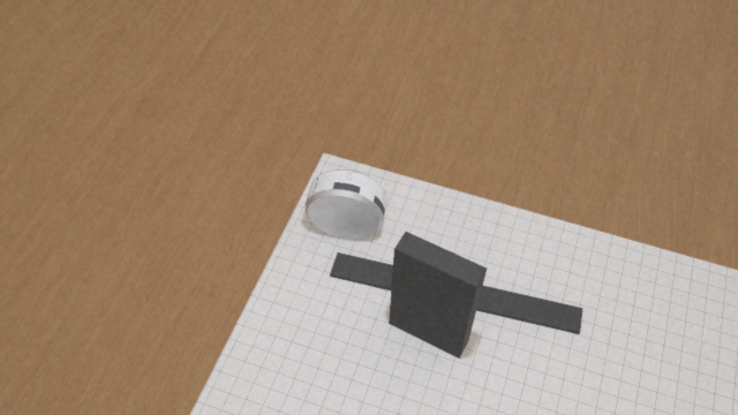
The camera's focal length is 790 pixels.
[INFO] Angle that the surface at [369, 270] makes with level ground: 0 degrees
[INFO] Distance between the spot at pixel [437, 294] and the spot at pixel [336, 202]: 16 cm
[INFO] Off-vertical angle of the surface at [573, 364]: 90 degrees
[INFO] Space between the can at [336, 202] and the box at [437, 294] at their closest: 8 cm
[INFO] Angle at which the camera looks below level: 54 degrees
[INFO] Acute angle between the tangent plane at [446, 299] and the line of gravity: 0 degrees
